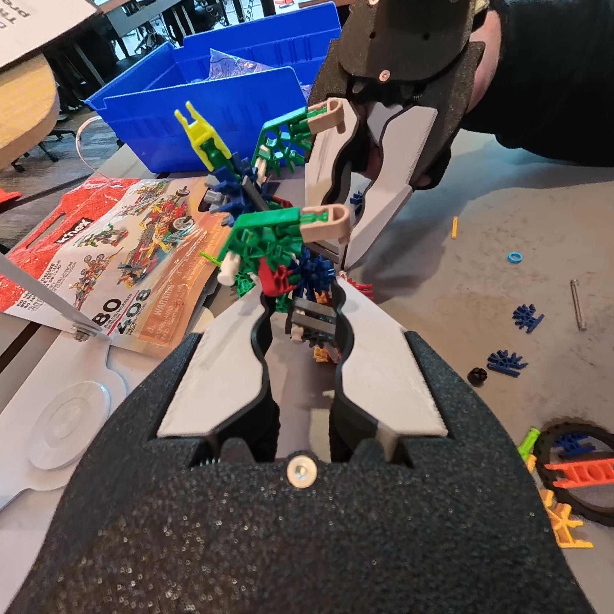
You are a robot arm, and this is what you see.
closer to camera: the spot at pixel [134, 284] or the multicoloured construction-toy model seen at [272, 239]? Reply in plain English.
Between the spot at pixel [134, 284] and the multicoloured construction-toy model seen at [272, 239], the one more in the foreground is the multicoloured construction-toy model seen at [272, 239].
I want the depth gap: how far behind the spot at pixel [175, 536] is the spot at pixel [543, 88] in inches? Round it. Reply in plain English.
The depth gap between the spot at pixel [175, 536] and the farther spot at pixel [543, 88] is 6 in.
Tell me if the spot at pixel [441, 594] is farther away than the spot at pixel [341, 451]. Reply YES or NO.
NO
Depth to the spot at pixel [10, 231], please. Use inches. Round it. Reply in plain English.
In camera coordinates, the spot at pixel [10, 231] has a depth of 78 in.
What is the depth value of the spot at pixel [154, 308] in inches? Round it. Reply in plain English.
The spot at pixel [154, 308] is at a depth of 9 in.
